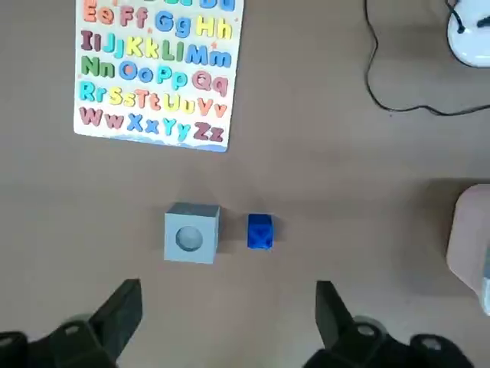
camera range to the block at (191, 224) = 53 centimetres
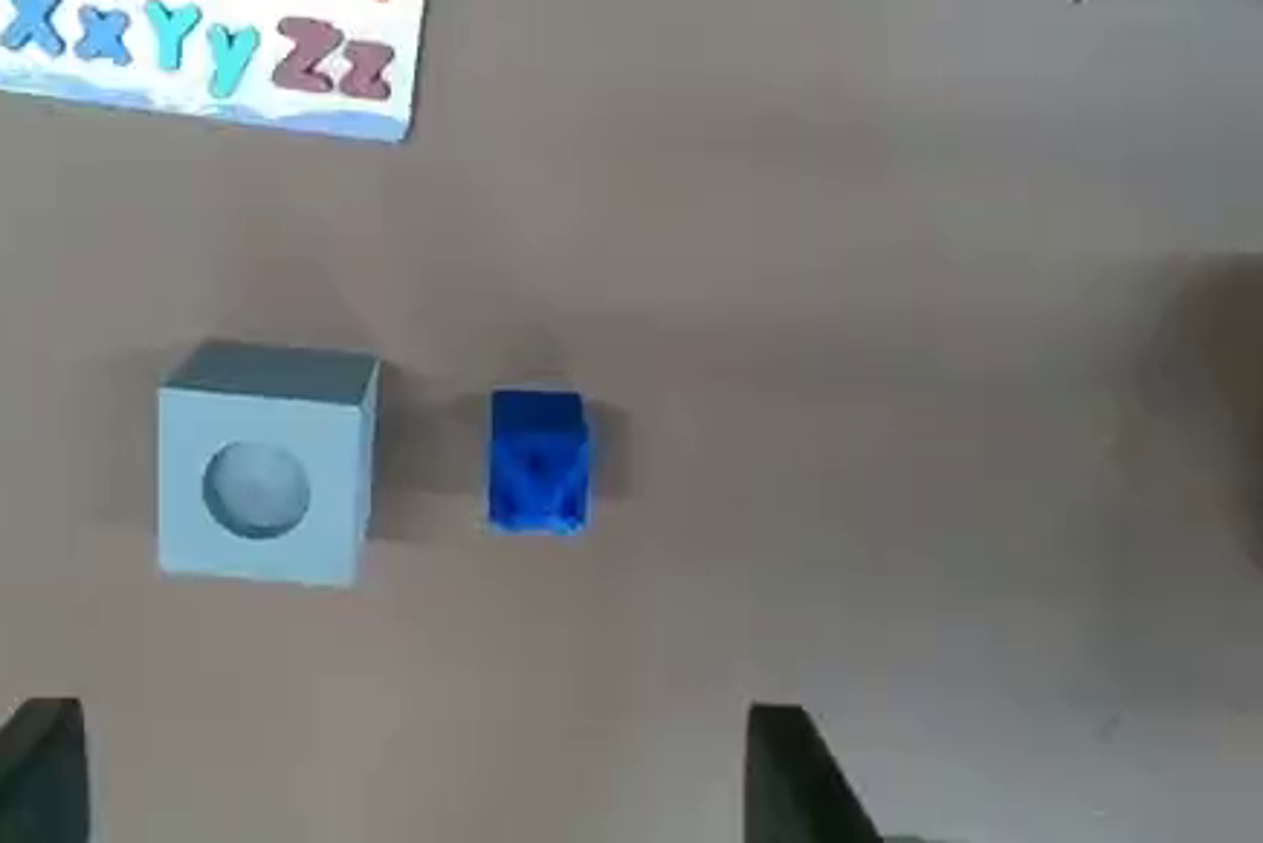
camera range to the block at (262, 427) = 50 centimetres
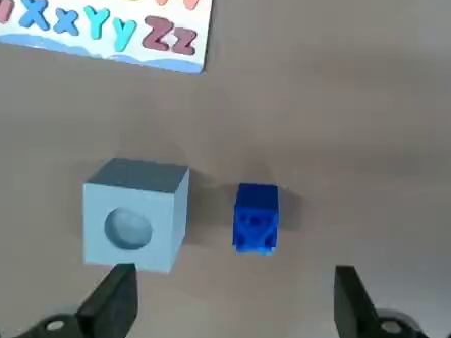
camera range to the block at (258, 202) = 42 centimetres
